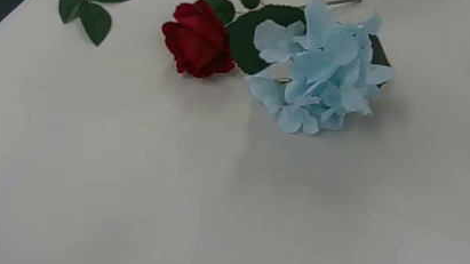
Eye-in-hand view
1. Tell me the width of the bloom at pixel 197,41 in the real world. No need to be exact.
0.07 m
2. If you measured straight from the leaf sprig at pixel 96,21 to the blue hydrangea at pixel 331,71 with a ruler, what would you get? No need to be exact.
0.32 m
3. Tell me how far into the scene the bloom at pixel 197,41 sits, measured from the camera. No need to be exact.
0.49 m
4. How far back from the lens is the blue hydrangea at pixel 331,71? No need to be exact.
0.42 m
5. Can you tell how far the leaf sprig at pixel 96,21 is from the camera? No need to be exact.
0.57 m
